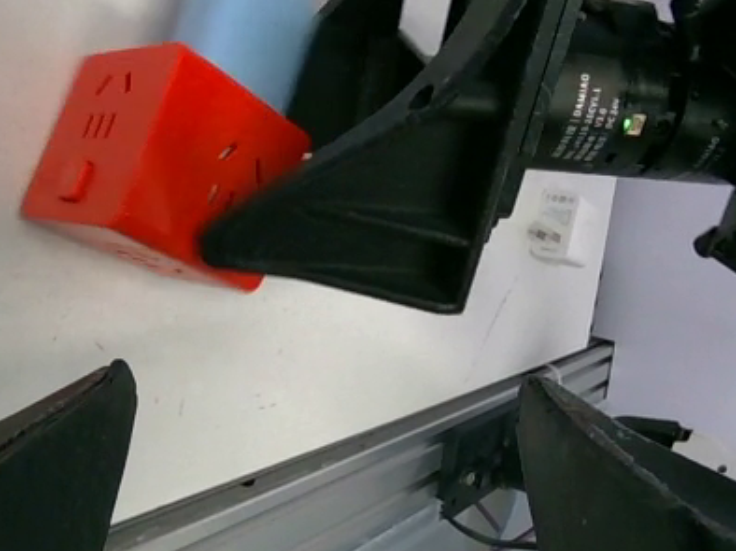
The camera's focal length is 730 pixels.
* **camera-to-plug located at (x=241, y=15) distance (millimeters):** 238
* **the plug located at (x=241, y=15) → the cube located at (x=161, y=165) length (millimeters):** 62
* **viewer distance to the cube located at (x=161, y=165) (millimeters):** 210
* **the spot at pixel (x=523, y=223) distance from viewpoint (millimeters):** 574
